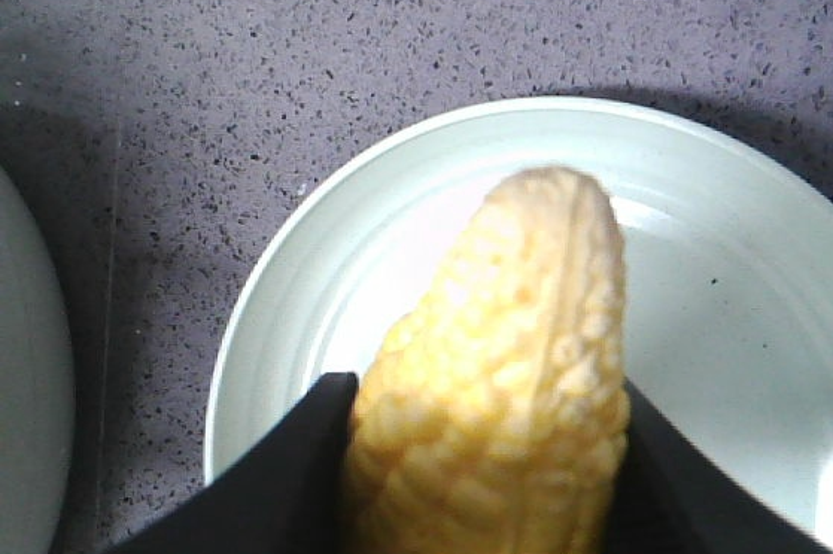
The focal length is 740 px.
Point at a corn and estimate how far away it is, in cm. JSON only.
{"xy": [492, 414], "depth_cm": 9.1}
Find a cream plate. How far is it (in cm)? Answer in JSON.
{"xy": [780, 340], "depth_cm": 18.2}
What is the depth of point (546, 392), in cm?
9.1
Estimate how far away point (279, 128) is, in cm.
24.8
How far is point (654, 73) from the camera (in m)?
0.202
